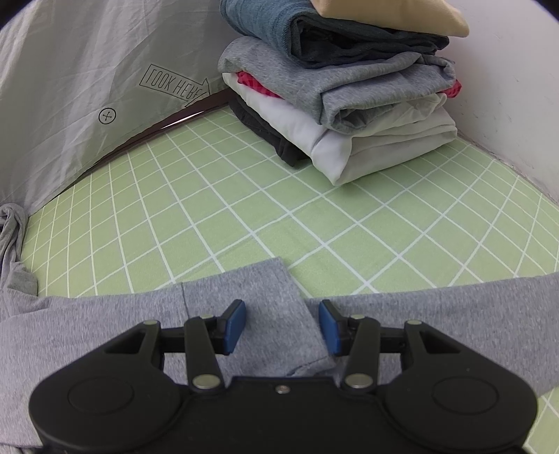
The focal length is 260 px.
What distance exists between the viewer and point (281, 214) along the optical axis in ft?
0.768

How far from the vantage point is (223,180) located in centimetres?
27.9

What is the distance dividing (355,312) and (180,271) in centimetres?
14.0

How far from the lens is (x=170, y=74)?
324 mm

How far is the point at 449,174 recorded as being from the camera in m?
0.260

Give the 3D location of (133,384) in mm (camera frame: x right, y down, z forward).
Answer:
(-37, 35, 48)

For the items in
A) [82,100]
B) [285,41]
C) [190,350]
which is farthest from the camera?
[82,100]

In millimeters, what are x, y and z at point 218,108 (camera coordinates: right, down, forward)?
(-129, -260, 447)

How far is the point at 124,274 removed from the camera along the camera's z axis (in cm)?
20.3

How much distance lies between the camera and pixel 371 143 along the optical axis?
241 mm

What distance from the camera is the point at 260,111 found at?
0.901ft

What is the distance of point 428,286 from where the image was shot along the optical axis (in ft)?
0.565

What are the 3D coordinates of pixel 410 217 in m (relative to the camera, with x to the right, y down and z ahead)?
(0.116, -0.024, 0.220)

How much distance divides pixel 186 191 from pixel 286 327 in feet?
0.663

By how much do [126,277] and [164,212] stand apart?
83 millimetres

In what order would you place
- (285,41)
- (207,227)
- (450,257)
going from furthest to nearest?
(207,227) → (450,257) → (285,41)

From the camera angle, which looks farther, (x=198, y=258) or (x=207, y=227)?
(x=207, y=227)

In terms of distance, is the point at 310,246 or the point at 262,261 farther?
the point at 310,246

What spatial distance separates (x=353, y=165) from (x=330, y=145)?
0.035 metres

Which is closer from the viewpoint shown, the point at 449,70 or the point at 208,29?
the point at 449,70

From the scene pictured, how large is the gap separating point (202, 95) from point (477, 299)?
1.584 feet

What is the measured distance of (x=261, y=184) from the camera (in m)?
0.265

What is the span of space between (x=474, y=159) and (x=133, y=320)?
0.428m
